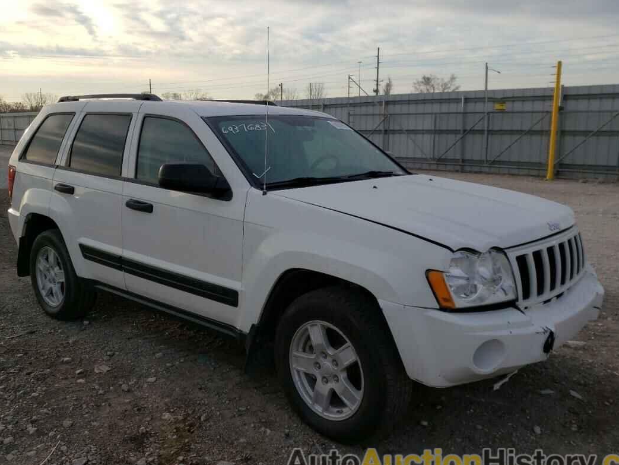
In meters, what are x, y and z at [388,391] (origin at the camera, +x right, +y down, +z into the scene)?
(0.38, 0.76, 2.86)

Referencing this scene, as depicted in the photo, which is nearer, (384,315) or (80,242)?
(384,315)

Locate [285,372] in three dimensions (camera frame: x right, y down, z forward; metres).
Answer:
(-0.13, 0.78, 3.32)

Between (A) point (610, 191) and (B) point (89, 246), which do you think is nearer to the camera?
(B) point (89, 246)

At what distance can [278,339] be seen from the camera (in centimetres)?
329

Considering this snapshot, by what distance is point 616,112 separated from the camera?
58.3ft

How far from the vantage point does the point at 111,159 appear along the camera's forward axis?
4325mm

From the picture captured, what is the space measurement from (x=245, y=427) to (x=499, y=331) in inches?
60.7

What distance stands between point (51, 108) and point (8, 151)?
33942 millimetres

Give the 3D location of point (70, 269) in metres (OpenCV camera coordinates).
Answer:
(-1.90, 0.30, 4.72)

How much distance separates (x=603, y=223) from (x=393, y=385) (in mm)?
8679

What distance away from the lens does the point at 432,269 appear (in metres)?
2.69

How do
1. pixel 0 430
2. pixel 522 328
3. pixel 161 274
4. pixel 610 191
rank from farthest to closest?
pixel 610 191 → pixel 161 274 → pixel 0 430 → pixel 522 328

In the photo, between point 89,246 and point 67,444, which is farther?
point 89,246

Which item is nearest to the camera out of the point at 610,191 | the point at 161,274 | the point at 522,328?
the point at 522,328

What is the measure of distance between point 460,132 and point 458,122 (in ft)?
1.33

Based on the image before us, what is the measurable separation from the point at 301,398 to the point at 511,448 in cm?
116

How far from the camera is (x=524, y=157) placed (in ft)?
66.1

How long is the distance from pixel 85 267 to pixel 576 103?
18.0 metres

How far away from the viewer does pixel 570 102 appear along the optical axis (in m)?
18.8

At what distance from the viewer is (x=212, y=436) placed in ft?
10.8

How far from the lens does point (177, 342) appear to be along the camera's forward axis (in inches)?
180

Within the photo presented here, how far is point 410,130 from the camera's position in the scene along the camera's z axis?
2346 cm
